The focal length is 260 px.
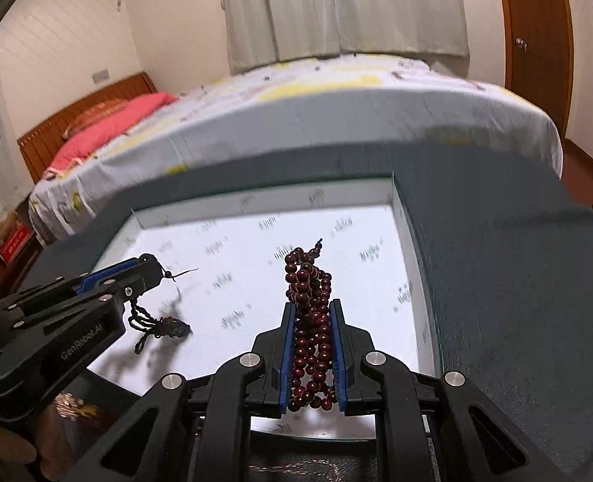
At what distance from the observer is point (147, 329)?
0.531 ft

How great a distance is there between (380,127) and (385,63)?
73.4 cm

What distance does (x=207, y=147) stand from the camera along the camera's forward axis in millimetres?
486

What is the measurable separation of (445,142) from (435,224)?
0.26m

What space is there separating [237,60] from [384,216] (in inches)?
73.29

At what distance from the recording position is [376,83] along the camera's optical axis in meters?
0.40

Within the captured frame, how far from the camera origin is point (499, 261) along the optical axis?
0.16 metres

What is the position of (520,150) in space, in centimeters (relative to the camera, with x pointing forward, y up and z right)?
(33.1, 18.0, 42.5)

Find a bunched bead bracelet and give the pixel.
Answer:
(309,301)

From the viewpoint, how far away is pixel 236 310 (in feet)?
0.61

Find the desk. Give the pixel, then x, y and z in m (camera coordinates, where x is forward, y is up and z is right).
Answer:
(518, 301), at (0.133, -0.044, 0.163)

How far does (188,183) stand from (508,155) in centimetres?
55.2

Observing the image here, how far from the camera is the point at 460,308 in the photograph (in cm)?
14.6

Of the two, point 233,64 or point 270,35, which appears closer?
point 270,35

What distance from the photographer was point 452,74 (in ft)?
4.18

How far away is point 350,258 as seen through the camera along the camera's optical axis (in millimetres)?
200

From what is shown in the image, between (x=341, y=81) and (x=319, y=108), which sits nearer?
(x=319, y=108)

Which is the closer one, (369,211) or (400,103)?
(369,211)

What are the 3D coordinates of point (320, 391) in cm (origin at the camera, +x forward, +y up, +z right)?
(9.8, -6.6, 0.9)
